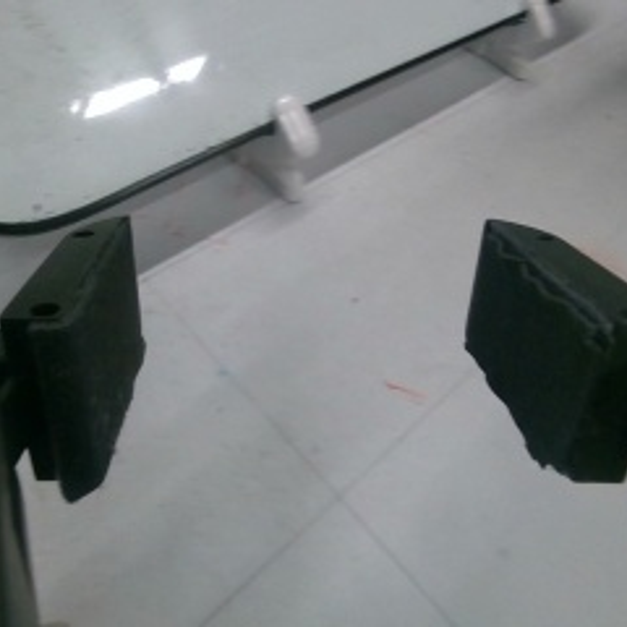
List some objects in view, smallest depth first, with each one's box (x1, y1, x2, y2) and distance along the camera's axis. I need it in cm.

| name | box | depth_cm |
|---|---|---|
| white plastic bracket | [235, 97, 321, 204] | 20.9 |
| white plastic bracket | [468, 0, 556, 81] | 30.0 |

